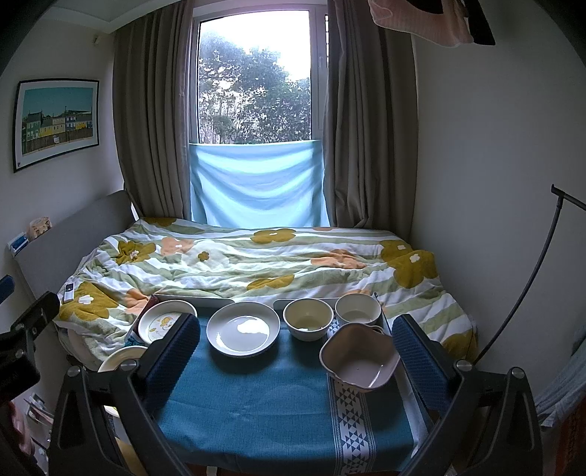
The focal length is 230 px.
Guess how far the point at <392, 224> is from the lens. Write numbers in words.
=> Sixty-one inches
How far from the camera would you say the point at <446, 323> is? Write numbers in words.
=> Twenty-seven inches
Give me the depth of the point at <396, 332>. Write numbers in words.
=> Four inches
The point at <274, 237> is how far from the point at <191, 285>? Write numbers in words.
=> Twenty-three inches
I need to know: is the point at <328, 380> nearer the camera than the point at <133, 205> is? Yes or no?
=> Yes
